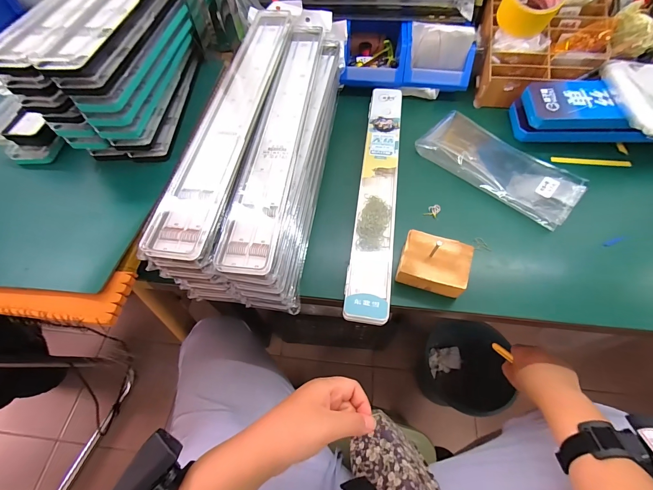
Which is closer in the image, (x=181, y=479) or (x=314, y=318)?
(x=181, y=479)

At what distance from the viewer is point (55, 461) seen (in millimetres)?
1008

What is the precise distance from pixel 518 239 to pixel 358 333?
59.4 cm

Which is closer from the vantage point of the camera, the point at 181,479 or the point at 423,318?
the point at 181,479

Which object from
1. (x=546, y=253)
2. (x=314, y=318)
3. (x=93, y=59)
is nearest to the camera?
(x=93, y=59)

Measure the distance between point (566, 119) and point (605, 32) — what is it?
0.655 ft

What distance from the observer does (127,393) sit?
40.01 inches

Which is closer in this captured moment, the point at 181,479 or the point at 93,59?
the point at 181,479

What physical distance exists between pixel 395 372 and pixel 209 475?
0.83 m

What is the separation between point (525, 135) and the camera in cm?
52.7

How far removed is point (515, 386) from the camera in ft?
1.45

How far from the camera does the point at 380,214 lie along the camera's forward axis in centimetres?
46.1

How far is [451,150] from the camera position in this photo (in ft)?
1.66

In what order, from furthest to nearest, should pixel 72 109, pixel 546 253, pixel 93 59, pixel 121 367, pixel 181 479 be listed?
pixel 121 367 → pixel 546 253 → pixel 72 109 → pixel 93 59 → pixel 181 479

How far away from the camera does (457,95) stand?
60.9 cm

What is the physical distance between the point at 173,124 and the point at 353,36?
43.3 centimetres

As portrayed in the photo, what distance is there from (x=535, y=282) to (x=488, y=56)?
0.42 meters

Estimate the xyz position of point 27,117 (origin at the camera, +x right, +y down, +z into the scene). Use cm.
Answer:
(-45.5, -19.4, 47.0)

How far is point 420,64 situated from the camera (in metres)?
0.58

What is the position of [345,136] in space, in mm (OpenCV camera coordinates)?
(36, -212, 602)

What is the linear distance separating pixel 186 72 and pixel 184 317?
52.7 centimetres

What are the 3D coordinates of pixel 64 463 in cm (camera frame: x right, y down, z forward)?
(-87.5, 72.9, 103.1)

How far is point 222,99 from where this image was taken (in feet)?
1.33
